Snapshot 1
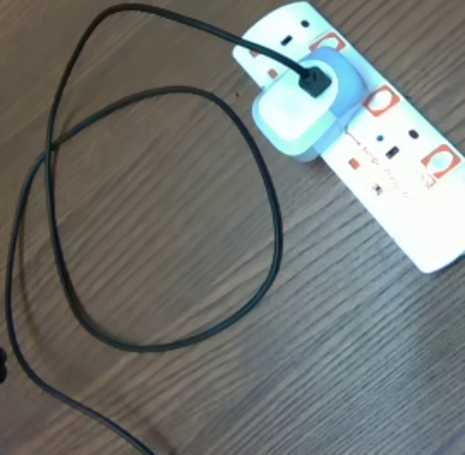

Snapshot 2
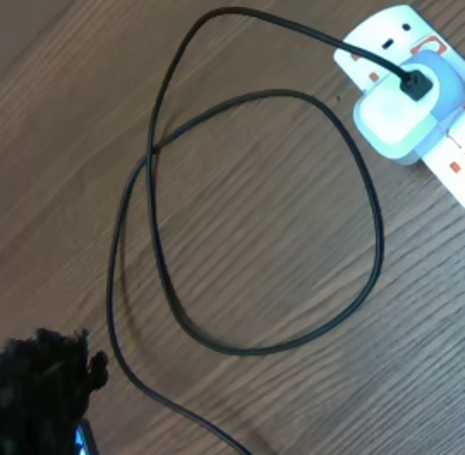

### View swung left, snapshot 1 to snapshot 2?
yes

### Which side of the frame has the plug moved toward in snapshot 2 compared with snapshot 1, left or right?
right

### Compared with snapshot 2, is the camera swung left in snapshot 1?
no

